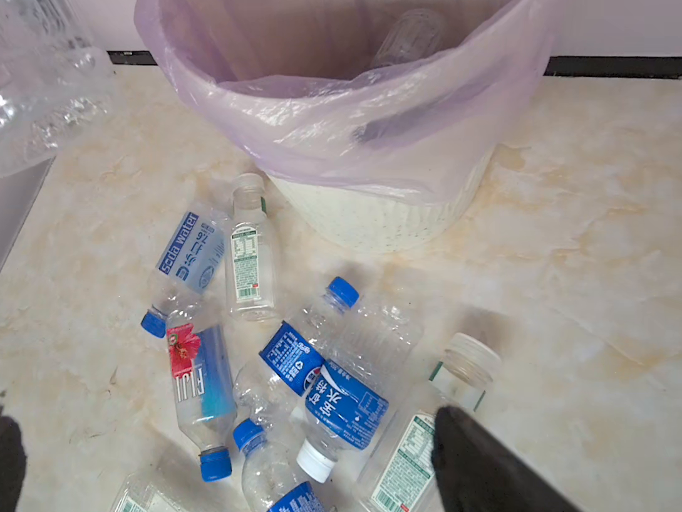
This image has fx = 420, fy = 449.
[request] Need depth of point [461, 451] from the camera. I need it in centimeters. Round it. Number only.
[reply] 10
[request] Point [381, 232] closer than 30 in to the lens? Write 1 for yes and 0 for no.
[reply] 1
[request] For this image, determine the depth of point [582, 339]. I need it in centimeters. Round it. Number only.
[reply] 45
